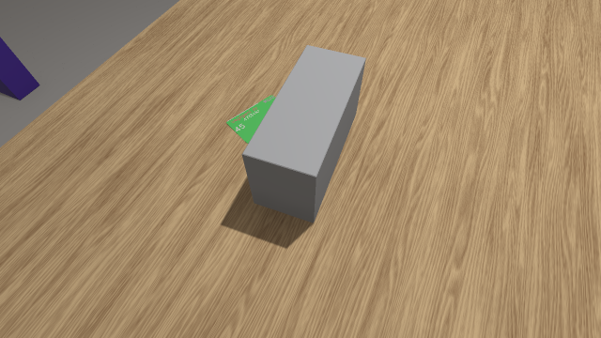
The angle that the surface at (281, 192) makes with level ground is 90 degrees.
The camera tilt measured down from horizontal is 55 degrees.
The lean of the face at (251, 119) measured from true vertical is 90 degrees.
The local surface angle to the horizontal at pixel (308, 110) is 0 degrees.
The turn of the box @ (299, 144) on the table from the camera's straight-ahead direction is 21 degrees.
